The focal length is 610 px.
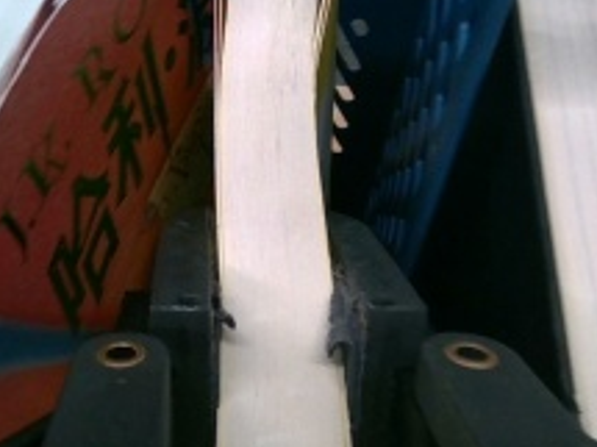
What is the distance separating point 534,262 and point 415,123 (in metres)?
0.075

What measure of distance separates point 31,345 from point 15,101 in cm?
3.2

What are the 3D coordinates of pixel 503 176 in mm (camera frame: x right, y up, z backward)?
(38, 9, -122)

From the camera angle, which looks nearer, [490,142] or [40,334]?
[40,334]

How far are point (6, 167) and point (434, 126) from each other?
3.80 inches

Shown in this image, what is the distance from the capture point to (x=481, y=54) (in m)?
0.110

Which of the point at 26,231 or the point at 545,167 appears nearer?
the point at 26,231

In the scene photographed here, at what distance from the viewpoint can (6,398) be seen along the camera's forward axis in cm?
6.6

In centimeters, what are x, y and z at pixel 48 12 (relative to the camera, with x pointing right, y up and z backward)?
(-3.3, 2.8, -7.7)

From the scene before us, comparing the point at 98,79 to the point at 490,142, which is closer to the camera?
the point at 98,79

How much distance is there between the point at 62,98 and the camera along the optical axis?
0.268 ft

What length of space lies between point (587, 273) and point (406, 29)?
0.485 feet

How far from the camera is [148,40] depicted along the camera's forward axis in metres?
0.105

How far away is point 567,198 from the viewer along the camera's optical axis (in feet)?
0.352

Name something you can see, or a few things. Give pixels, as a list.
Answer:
- thin yellow book [273,165]

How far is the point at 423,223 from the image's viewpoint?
0.442 feet

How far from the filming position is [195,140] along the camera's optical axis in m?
0.133

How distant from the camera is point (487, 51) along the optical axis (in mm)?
109
